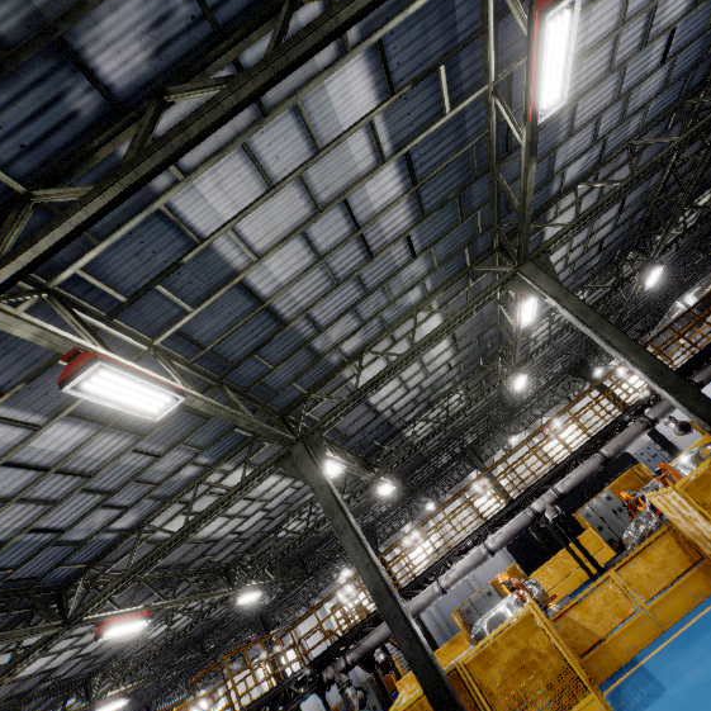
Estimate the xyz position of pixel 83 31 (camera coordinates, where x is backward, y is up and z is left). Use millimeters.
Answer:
(-4011, 3230, 2704)

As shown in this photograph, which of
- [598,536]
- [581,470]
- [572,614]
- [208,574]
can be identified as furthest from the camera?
[598,536]

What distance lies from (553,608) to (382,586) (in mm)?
12239

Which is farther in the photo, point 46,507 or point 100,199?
point 46,507

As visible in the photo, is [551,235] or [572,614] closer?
[572,614]

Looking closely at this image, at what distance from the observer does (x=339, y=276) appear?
28.4ft

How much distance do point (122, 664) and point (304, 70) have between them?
83.9 feet

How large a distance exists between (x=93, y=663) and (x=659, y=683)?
20267mm

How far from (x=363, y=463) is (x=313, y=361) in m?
8.09

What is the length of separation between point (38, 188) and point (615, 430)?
16693 millimetres

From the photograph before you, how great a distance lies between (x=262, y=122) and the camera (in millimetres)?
5473

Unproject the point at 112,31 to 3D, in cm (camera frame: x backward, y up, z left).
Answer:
(-412, 332, 248)

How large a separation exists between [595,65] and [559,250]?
6.47 meters

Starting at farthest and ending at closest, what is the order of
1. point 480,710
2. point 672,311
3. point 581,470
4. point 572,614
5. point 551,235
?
point 672,311
point 581,470
point 551,235
point 572,614
point 480,710

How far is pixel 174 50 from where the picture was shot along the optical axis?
177 inches

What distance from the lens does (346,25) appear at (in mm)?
4136

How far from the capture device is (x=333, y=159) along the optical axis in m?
6.55

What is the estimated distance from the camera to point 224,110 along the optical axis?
411 cm

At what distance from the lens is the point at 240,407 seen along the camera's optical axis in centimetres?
901

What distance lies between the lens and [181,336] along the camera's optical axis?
7.41 metres

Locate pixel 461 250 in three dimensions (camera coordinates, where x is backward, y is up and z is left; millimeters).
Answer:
(-10393, 2743, -2776)

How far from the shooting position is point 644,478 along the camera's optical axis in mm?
20898

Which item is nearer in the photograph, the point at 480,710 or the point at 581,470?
the point at 480,710
